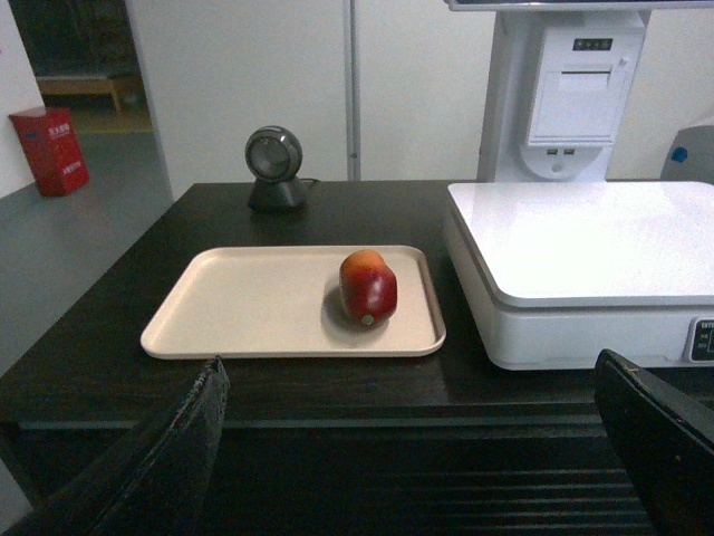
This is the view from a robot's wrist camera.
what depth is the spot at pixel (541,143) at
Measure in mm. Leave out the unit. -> 605
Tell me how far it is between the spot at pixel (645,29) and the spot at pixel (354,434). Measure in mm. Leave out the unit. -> 588
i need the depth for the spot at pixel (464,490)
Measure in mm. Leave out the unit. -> 412
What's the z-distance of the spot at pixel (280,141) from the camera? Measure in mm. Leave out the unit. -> 704
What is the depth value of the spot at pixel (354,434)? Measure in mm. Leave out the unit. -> 381
